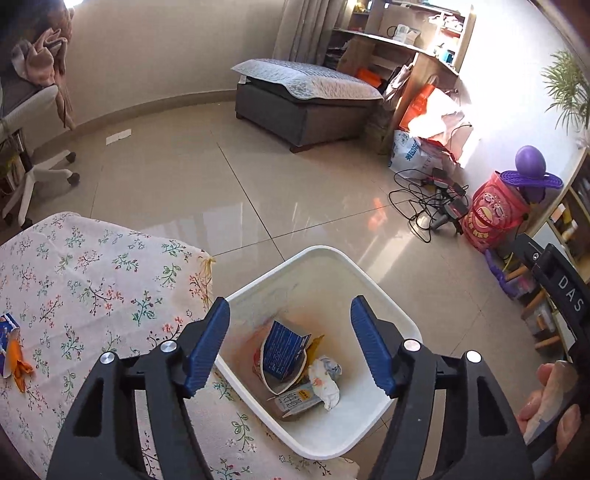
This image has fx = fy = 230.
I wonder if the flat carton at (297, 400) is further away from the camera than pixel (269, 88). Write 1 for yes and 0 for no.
0

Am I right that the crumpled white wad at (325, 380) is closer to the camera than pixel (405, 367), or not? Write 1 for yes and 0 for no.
0

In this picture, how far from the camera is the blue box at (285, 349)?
Somewhere near 36.3 centimetres.

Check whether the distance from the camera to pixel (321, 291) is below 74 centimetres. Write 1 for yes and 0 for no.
1

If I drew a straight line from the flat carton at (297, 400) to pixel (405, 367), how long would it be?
Around 39.5 centimetres, point to point.

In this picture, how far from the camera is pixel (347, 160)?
The depth is 106.5 centimetres.

